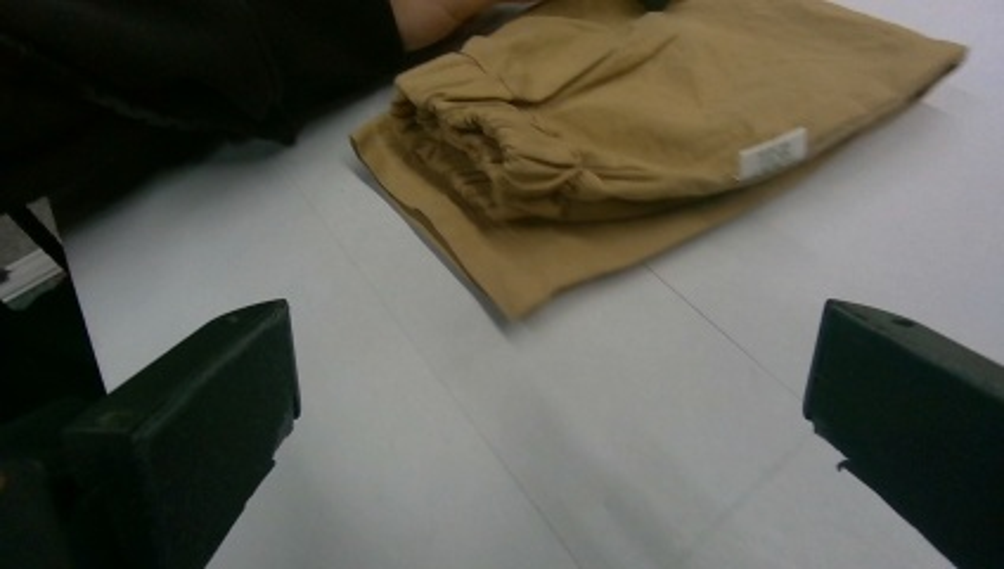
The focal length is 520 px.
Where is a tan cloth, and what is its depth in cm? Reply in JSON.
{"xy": [583, 138], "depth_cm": 22.0}
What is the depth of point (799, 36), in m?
0.243
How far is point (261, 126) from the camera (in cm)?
24.4
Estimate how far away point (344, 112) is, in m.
0.275
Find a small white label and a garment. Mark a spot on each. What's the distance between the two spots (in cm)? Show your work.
Small white label: pixel (766, 160), depth ≈ 18.9 cm
Garment: pixel (140, 79), depth ≈ 20.1 cm
Gap in the image plane ≈ 24.2 cm
Depth gap = 20.1 - 18.9 = 1.2 cm
Total distance = √(gap in the image plane² + depth gap²) = √(24.2² + 1.2²) = 24.2 cm
